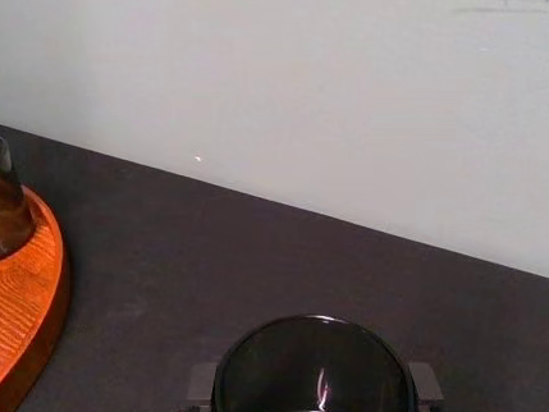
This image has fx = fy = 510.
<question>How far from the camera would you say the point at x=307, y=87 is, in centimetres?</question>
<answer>Roughly 33.7 cm.</answer>
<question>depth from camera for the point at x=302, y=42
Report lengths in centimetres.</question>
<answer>Close to 32.5 cm.</answer>
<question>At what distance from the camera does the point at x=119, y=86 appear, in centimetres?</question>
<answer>Roughly 41.7 cm from the viewpoint.</answer>
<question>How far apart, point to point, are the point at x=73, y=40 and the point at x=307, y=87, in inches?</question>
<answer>Approximately 8.2 in.</answer>
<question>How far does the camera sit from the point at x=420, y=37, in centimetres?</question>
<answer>28.9 cm or so.</answer>
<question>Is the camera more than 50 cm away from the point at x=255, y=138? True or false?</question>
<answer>false</answer>
